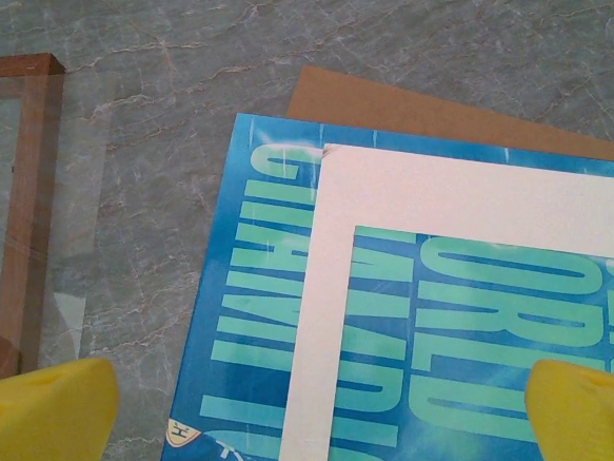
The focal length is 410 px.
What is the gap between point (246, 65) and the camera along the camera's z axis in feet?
0.91

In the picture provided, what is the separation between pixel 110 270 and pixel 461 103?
0.24 meters

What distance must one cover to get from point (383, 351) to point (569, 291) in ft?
0.37

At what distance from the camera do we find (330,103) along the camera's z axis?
0.869 ft

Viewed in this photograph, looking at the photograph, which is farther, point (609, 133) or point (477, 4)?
point (477, 4)

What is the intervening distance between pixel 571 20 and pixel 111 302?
1.159 feet

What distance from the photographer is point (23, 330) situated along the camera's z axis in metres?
0.24

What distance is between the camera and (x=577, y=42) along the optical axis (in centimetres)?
27.1

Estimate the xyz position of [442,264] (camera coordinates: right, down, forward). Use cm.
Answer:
(7.8, 1.9, 23.5)

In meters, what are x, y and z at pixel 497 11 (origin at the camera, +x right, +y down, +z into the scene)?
(0.134, -0.154, 0.280)

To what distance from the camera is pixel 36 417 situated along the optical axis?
7.1 centimetres

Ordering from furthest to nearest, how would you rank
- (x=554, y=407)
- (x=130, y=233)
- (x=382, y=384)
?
(x=130, y=233) > (x=382, y=384) > (x=554, y=407)

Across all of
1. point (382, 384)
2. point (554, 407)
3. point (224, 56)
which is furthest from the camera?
point (224, 56)

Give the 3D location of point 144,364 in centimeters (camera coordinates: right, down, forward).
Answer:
(-9.0, 7.4, 23.2)

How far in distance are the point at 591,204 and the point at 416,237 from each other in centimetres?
10.9

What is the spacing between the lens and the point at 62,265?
0.815 ft

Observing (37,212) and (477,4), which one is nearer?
(37,212)

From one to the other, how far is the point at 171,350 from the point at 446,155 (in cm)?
19.9

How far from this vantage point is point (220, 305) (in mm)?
235

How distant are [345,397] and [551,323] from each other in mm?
121

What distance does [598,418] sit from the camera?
7.0cm

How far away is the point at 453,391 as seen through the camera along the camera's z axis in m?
0.22
